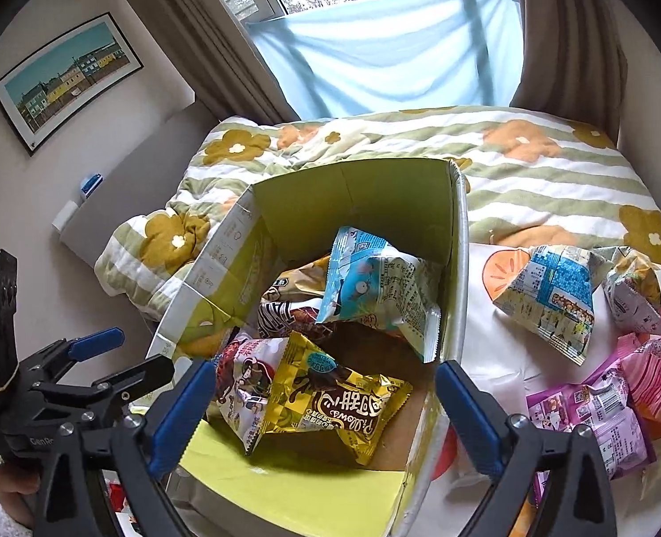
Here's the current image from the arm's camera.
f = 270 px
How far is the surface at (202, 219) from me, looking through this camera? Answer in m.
0.984 meters
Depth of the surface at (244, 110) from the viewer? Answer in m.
1.465 meters
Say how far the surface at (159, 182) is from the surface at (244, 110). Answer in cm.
72.0 centimeters
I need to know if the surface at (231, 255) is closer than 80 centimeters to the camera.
Yes
